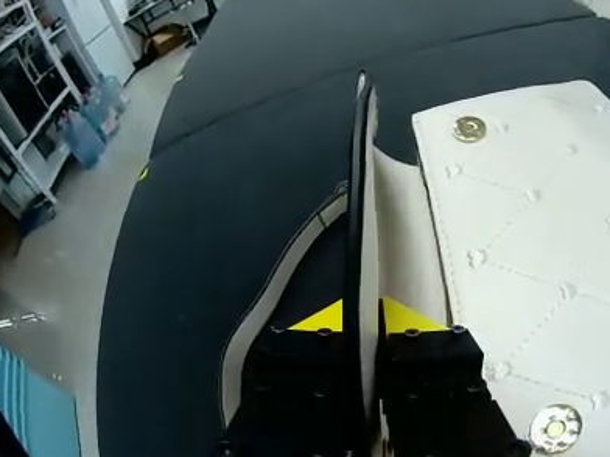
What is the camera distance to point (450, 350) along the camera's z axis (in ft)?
0.26

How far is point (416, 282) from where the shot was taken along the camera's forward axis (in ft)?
0.53

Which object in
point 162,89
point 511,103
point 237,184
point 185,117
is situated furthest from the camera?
point 162,89

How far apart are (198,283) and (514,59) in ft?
1.22

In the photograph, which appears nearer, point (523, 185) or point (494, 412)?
point (494, 412)

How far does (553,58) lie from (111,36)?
5146 millimetres

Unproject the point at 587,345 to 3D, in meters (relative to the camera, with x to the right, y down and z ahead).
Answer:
(0.125, 0.062, 0.104)

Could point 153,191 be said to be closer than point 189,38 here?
Yes

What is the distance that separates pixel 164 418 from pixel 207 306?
90mm

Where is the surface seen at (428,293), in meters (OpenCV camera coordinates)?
(0.061, 0.034, 0.155)

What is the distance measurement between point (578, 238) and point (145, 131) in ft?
9.76

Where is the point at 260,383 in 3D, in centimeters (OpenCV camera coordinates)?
(-1.3, 4.0, 7.9)

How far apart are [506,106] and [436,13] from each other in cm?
28.7

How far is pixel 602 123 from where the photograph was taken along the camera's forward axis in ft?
0.54

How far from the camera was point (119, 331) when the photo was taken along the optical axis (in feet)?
0.78

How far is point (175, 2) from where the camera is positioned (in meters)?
3.83

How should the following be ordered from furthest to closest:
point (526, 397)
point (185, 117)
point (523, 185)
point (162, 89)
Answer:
1. point (162, 89)
2. point (185, 117)
3. point (523, 185)
4. point (526, 397)

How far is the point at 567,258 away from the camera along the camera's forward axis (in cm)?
13.1

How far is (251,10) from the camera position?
736 millimetres

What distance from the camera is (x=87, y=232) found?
194.0 cm

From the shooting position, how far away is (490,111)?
0.21 metres

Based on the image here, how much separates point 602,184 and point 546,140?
0.174 feet

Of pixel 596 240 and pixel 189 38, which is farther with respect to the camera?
pixel 189 38
